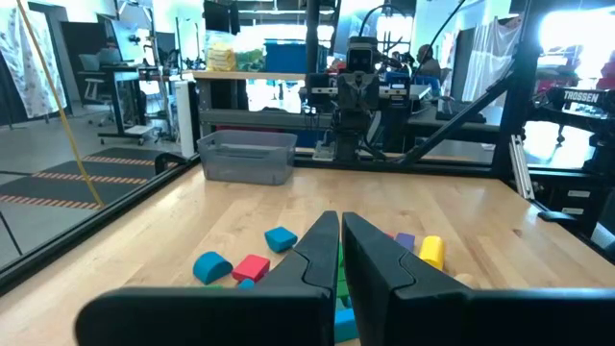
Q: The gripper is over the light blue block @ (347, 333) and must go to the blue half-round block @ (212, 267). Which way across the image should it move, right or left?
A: left
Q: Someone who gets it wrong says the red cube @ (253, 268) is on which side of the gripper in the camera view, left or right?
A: right
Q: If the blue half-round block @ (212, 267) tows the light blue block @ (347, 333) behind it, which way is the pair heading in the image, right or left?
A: left
